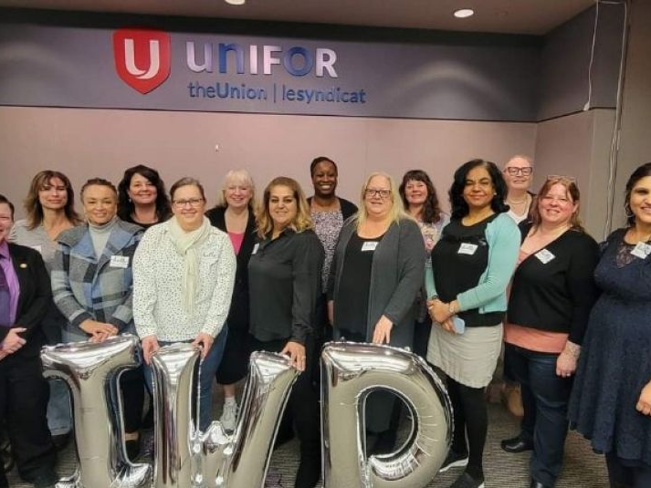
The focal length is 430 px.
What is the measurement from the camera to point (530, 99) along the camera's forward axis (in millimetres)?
4218

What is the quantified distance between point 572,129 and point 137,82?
12.5 ft

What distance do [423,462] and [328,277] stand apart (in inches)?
40.7

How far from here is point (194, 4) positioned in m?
3.43

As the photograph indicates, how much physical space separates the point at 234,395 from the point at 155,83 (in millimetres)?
2807

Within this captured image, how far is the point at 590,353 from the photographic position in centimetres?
173

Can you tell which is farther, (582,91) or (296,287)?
(582,91)

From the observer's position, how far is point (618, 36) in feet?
11.0

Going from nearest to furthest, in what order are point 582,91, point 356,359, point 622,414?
point 356,359 → point 622,414 → point 582,91

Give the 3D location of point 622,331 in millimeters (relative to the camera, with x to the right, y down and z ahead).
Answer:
(1105, 327, 1626)

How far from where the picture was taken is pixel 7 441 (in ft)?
7.12

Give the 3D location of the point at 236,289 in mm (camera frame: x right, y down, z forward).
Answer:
(-465, 236, 2192)

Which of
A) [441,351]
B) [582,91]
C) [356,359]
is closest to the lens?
[356,359]

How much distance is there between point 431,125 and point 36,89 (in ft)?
11.8

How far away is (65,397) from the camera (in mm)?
2286

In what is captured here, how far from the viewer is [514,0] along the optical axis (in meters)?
3.37

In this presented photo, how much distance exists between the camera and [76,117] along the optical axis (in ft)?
12.2

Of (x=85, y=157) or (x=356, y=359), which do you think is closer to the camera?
(x=356, y=359)

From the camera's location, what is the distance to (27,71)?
11.9 ft

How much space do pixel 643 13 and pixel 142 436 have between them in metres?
4.60

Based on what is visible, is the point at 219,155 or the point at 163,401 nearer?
the point at 163,401

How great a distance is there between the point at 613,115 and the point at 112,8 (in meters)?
4.17

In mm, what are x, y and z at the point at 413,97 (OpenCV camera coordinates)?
(832, -1404, 4105)
